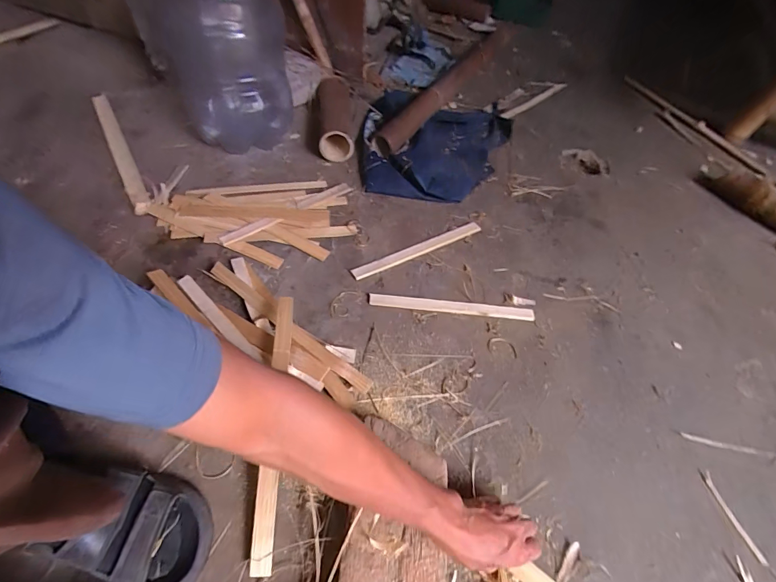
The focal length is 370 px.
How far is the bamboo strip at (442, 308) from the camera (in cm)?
69.2
